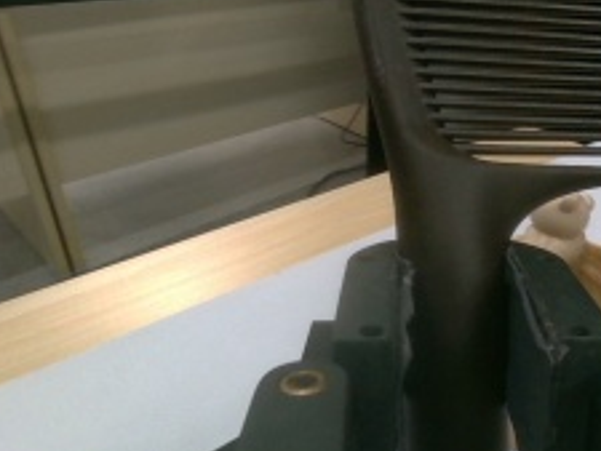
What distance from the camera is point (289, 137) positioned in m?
2.15

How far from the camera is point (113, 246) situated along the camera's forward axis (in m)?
1.58

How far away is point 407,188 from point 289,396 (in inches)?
1.37

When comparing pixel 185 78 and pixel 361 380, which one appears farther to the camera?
pixel 185 78

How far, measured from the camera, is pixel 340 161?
78.65 inches

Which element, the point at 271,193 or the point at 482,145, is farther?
the point at 271,193

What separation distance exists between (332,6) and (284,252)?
1321 millimetres

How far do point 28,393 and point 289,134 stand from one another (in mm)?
1915

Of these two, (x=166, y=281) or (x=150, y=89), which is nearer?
(x=166, y=281)

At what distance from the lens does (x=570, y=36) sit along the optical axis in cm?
8.7

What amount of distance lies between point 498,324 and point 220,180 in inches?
72.00

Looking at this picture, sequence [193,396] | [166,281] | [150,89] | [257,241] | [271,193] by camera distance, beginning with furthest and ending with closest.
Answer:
[271,193] → [150,89] → [257,241] → [166,281] → [193,396]

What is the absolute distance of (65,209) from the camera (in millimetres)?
1432

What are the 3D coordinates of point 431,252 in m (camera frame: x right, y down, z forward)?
(0.020, 0.004, 0.085)

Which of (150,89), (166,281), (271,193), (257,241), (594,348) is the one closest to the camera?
(594,348)

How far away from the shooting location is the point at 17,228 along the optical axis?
1.62 metres

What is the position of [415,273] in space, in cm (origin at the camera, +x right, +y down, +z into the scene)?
(1.8, 0.7, 8.8)

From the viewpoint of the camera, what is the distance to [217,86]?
5.011ft

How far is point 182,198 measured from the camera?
179.4 cm

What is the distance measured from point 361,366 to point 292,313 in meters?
0.27

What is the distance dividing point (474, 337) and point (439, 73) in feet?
0.13

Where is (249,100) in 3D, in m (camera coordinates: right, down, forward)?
(-0.126, -0.329, 1.589)

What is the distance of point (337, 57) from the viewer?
5.532 ft
